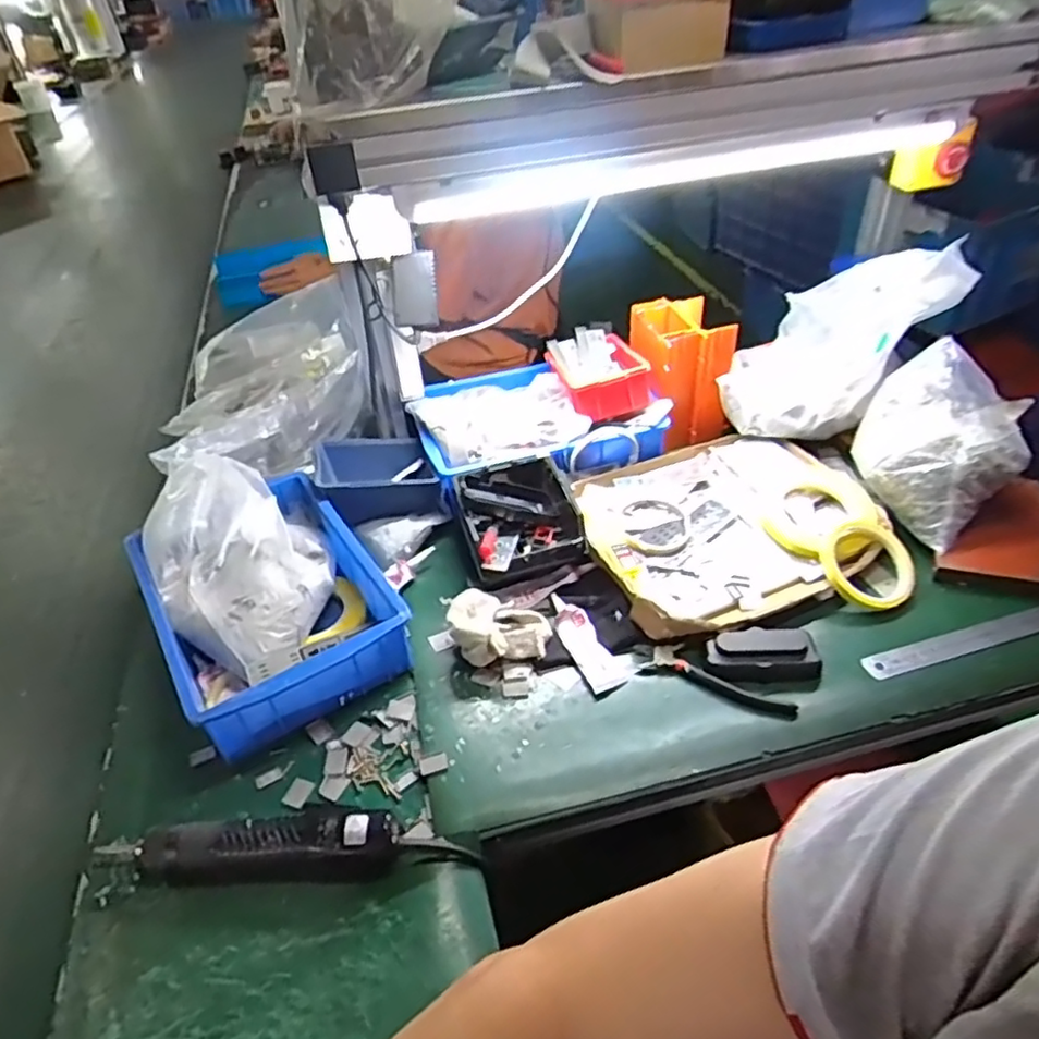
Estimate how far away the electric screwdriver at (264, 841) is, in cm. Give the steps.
Edges: (93, 851), (400, 843)
Real span parallel to the image plane ≈ 24.3 cm
Apparent span = √((400 − 93)² + (851 − 843)²) = 307 px
Focal length ≈ 710 px
Distance = focal length × real span ÷ apparent span = 710 × 24.3 ÷ 307 = 56.2 cm
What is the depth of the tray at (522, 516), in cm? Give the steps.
Edges: (462, 538), (574, 506)
Real span parallel to the image plane ≈ 12.8 cm
Apparent span = √((574 − 462)² + (538 − 506)²) = 116 px
Distance = focal length × real span ÷ apparent span = 710 × 12.8 ÷ 116 = 78.3 cm
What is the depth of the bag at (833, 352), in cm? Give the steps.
Edges: (962, 239), (780, 438)
Real span parallel to the image plane ≈ 33.1 cm
Apparent span = √((962 − 780)² + (438 − 239)²) = 270 px
Distance = focal length × real span ÷ apparent span = 710 × 33.1 ÷ 270 = 87.0 cm
